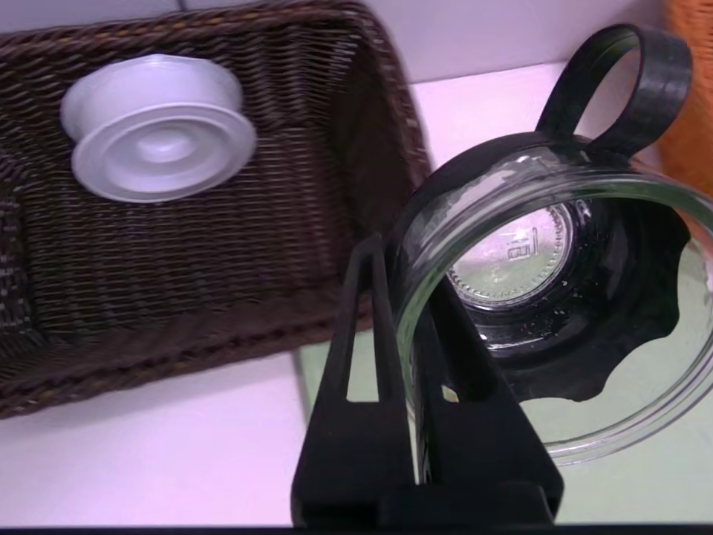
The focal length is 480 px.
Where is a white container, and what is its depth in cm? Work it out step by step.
Location: (157, 127)
Opposite edges: (76, 148), (240, 107)
Span in the image = sqrt((240 - 76)**2 + (148 - 107)**2) = 169 px
Actual span ~ 9.2 cm
Distance = focal length * actual span / span in the image = 480 * 9.2 / 169 = 26.1 cm
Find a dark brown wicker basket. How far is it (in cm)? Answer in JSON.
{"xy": [65, 296], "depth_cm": 32.5}
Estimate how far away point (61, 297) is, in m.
0.324
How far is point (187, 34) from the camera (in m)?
0.268
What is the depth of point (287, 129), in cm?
36.8
